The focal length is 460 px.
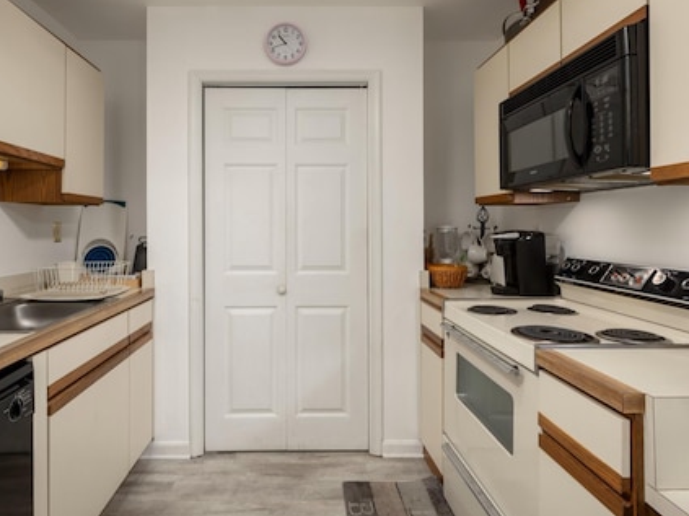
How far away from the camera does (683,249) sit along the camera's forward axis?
1692 millimetres

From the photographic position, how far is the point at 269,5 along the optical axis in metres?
2.40

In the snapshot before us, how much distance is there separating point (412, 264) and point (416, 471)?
1.08 meters

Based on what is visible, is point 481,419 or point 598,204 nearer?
point 481,419

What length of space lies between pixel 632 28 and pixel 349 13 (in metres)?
1.56

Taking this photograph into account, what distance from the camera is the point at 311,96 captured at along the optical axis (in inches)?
101

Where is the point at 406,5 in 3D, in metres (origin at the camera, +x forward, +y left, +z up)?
(2.49, -0.34, 1.41)

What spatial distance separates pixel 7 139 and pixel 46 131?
11.6 inches

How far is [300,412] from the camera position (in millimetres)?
2676

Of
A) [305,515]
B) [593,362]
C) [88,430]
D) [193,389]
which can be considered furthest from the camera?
[193,389]

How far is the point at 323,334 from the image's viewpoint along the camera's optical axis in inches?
105

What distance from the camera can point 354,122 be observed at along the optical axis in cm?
259

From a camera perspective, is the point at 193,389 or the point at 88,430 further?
the point at 193,389

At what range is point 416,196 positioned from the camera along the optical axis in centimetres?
258

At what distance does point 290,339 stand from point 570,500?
1674 millimetres

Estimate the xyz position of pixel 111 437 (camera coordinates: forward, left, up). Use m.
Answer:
(1.92, 1.00, -0.76)

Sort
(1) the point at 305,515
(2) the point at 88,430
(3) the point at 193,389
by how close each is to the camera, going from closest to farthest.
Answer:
(2) the point at 88,430 < (1) the point at 305,515 < (3) the point at 193,389

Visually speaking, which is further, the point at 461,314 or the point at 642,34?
the point at 461,314

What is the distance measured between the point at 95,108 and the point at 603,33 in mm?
2302

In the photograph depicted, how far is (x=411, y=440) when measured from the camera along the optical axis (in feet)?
8.74

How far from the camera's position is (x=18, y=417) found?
1249 millimetres

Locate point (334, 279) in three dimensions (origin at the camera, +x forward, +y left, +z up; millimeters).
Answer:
(2659, 70, -115)

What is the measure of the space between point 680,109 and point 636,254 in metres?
0.82
